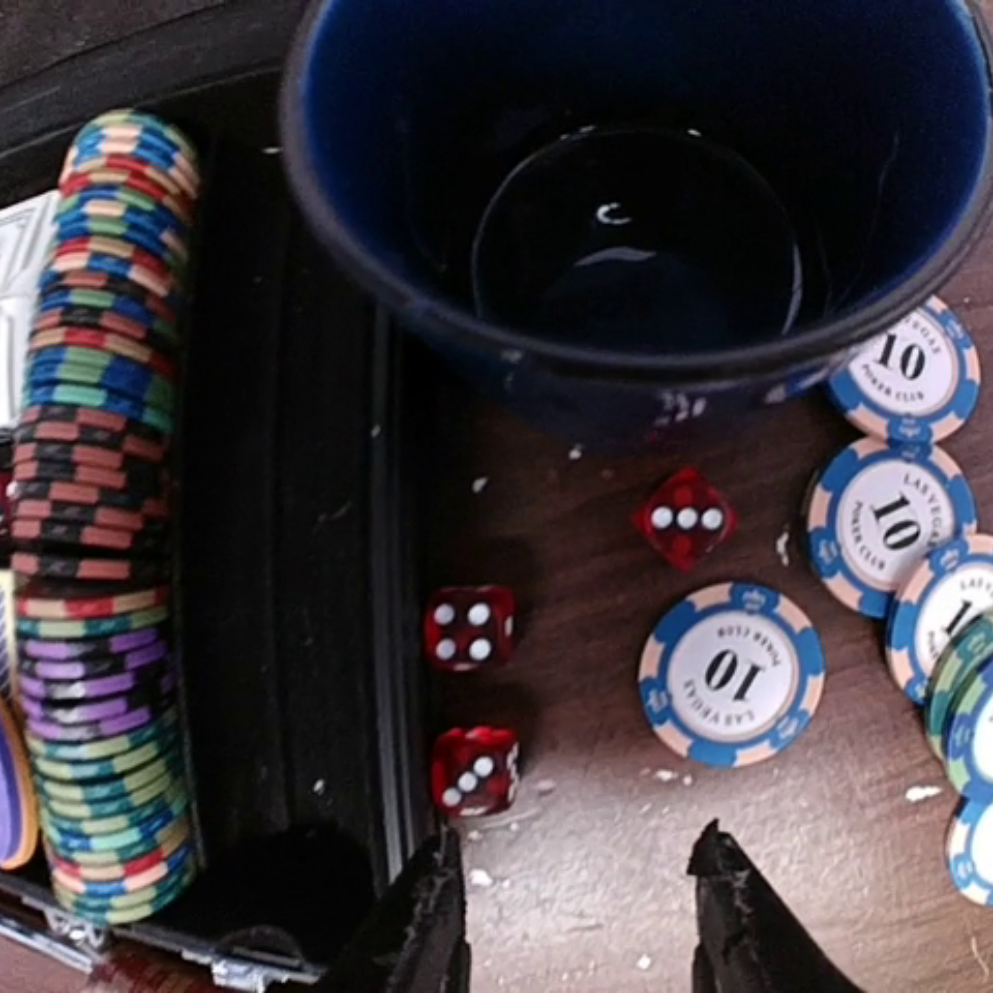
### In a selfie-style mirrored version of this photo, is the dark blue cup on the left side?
Yes.

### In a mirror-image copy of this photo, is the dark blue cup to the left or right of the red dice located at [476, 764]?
Left.

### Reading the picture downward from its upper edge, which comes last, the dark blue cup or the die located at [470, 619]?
The die.

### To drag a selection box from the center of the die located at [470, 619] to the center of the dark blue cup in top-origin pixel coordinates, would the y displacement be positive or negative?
Negative.

